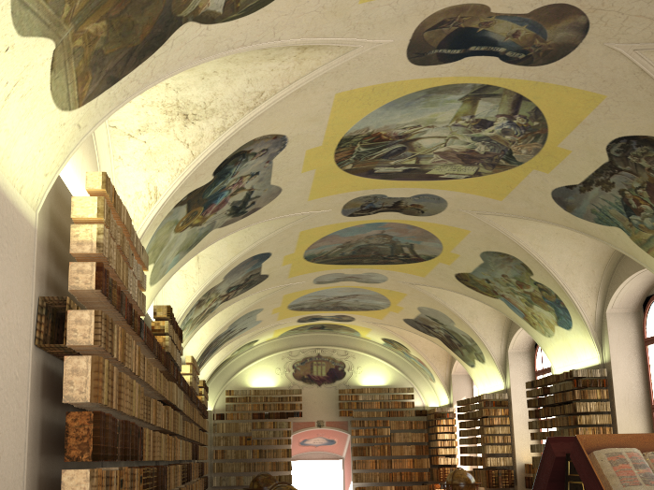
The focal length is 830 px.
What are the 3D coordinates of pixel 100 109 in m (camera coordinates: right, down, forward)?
(-2.29, -1.37, 8.38)

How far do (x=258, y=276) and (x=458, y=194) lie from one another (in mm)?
7139

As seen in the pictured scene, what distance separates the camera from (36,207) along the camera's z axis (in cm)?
789

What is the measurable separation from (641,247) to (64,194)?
39.3ft

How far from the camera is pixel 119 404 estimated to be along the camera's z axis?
937cm

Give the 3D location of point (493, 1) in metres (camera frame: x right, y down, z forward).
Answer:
(2.13, -3.11, 10.85)

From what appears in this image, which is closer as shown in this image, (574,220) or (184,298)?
(574,220)

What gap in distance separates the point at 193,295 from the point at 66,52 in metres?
13.3

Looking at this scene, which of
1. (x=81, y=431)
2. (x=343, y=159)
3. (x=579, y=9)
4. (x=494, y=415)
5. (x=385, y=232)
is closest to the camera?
(x=81, y=431)

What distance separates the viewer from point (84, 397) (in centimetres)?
800

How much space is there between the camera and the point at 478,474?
2882 cm

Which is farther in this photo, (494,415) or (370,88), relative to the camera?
(494,415)

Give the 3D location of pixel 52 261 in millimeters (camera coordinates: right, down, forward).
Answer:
(-2997, 179, 8972)

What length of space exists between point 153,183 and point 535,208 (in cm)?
908

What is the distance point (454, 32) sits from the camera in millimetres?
11539

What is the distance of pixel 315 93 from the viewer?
1235cm

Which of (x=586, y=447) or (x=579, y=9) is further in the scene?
(x=579, y=9)

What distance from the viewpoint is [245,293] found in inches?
966

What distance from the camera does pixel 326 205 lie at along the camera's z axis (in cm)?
1853

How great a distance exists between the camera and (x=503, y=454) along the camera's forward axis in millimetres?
28740

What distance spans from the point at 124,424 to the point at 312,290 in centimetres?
1864

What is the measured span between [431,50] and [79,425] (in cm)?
721

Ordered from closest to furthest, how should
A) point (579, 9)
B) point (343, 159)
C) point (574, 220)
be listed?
1. point (579, 9)
2. point (343, 159)
3. point (574, 220)
